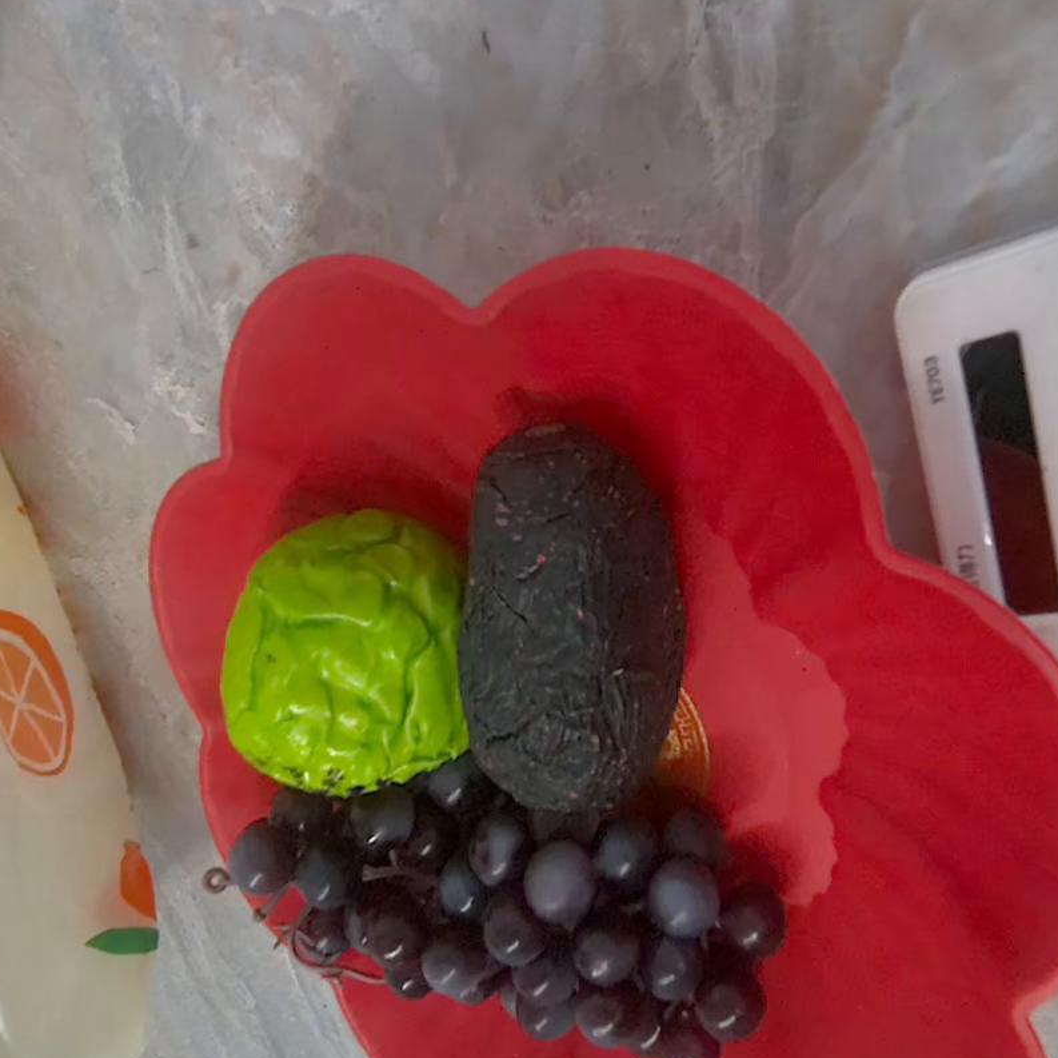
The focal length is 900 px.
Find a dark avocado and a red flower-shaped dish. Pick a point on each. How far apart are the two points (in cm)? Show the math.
Dark avocado: pixel (574, 615), depth ≈ 18.8 cm
Red flower-shaped dish: pixel (949, 807), depth ≈ 19.0 cm
Gap in the image plane ≈ 8.8 cm
Depth gap = 19.0 - 18.8 = 0.2 cm
Distance = √(gap in the image plane² + depth gap²) = √(8.8² + 0.2²) = 8.8 cm
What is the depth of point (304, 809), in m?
0.259
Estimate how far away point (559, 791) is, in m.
0.207
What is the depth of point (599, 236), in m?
0.206
